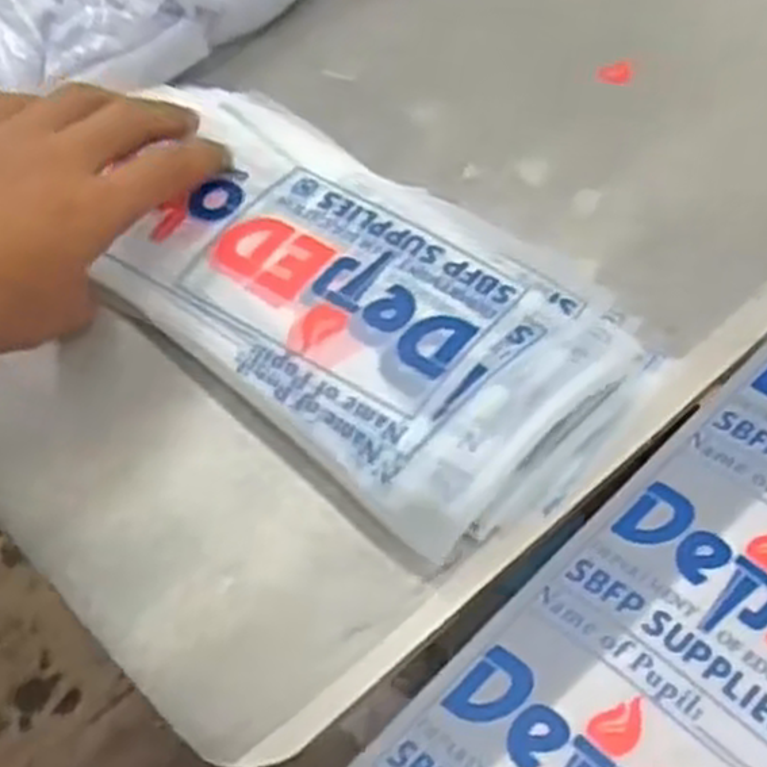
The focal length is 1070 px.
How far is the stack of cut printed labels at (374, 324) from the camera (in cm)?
47.4
